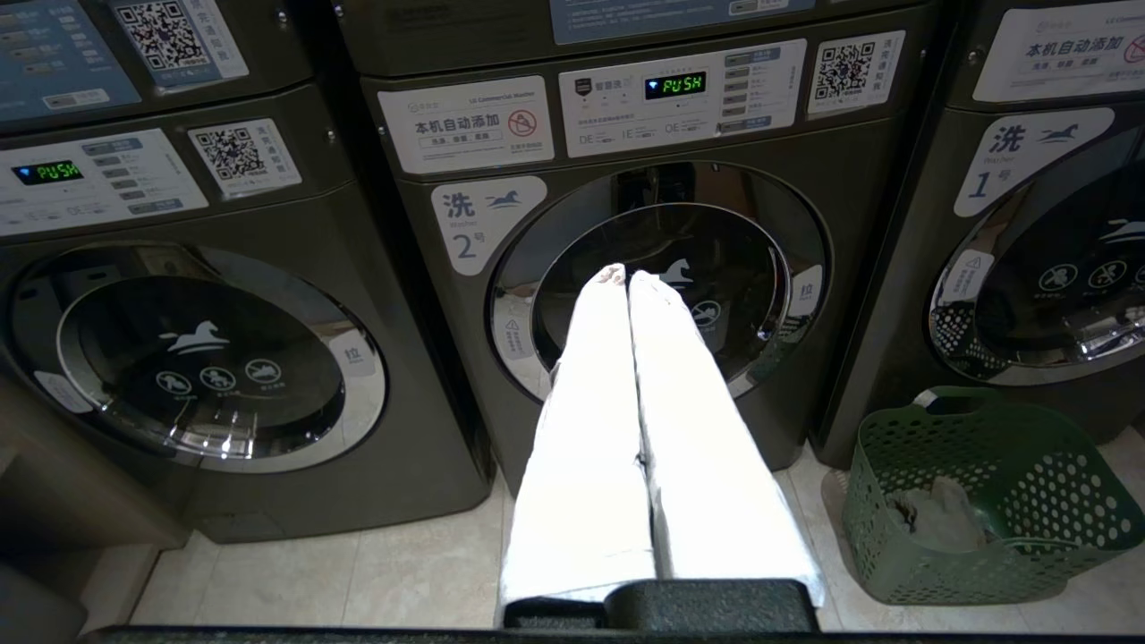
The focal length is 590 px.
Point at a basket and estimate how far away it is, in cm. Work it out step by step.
Pixel: (975, 501)
Endpoints: (992, 390), (992, 604)
Apparent span = 604 - 390 = 214 px
Actual span: about 41.2 cm
Distance = focal length * actual span / apparent span = 590 * 41.2 / 214 = 113.6 cm
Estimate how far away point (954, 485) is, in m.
1.191
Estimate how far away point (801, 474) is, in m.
1.378
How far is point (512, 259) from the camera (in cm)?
85.5
